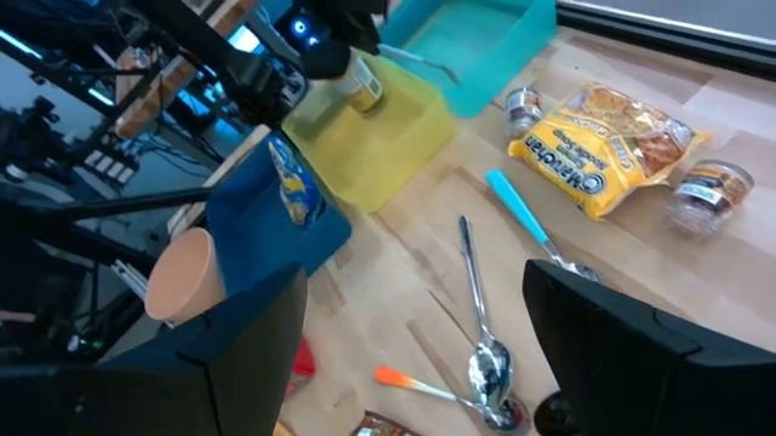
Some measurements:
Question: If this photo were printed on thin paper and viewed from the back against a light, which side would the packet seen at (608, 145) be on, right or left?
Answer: Left.

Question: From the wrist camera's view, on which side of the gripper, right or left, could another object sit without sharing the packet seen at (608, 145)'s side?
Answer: Left.

